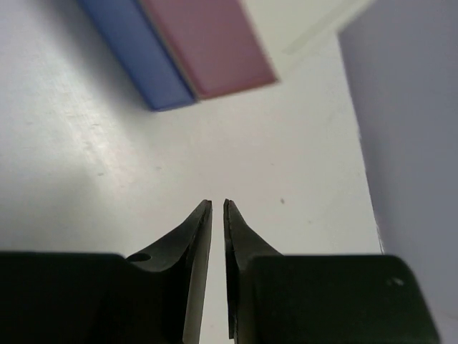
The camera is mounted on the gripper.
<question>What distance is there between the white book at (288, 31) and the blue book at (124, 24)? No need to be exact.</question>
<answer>12cm</answer>
